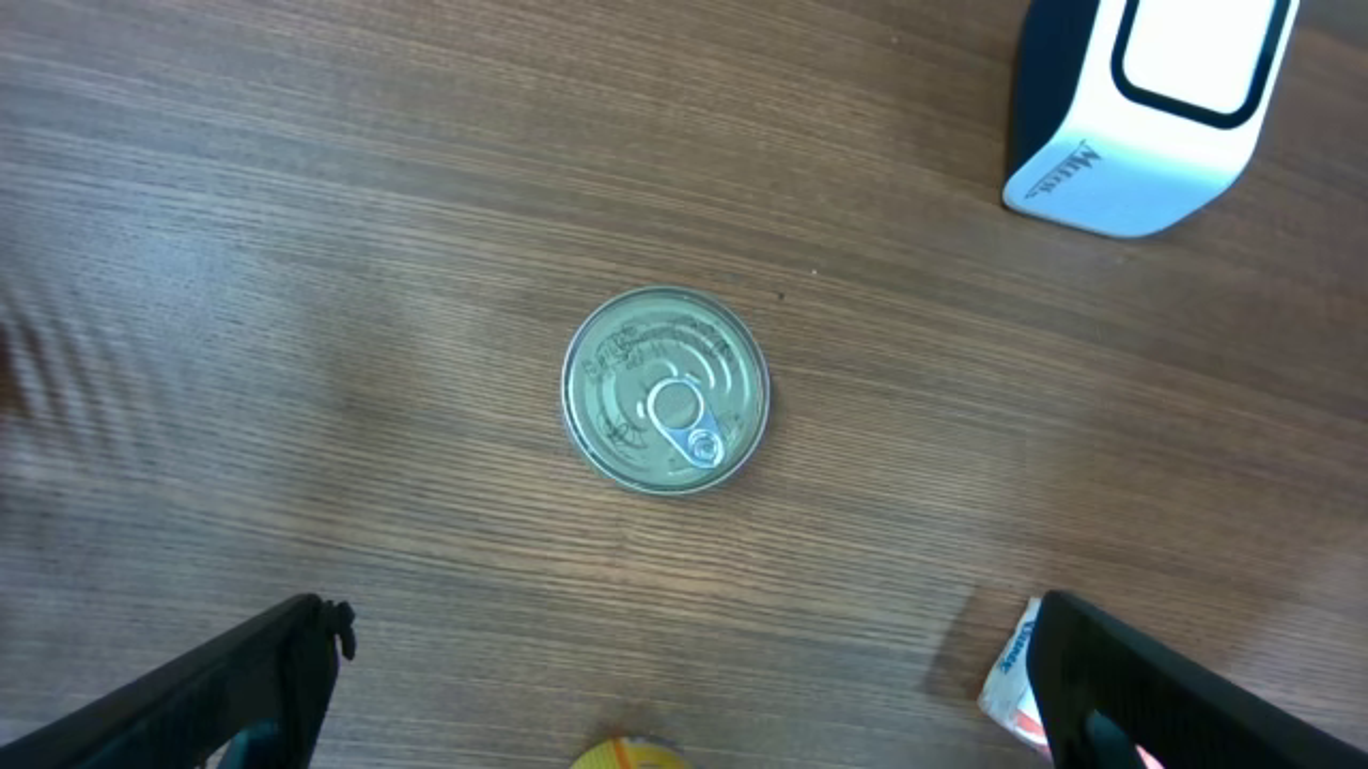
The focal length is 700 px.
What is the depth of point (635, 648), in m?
0.26
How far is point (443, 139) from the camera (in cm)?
28.2
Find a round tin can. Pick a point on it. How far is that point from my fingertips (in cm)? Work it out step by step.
Where the fingertips would meet: at (678, 631), depth ≈ 9.5 cm
Round tin can: at (663, 374), depth ≈ 25.1 cm
Ahead = object depth − fingertip depth = 25.1 − 9.5 = 15.6 cm
Right of the fingertips ≈ -0.7 cm
Down from the fingertips ≈ -3.8 cm
Distance = √(ahead² + right² + down²) = √(15.6² + (-0.7)² + (-3.8)²) = 16.1 cm
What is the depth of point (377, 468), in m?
0.25
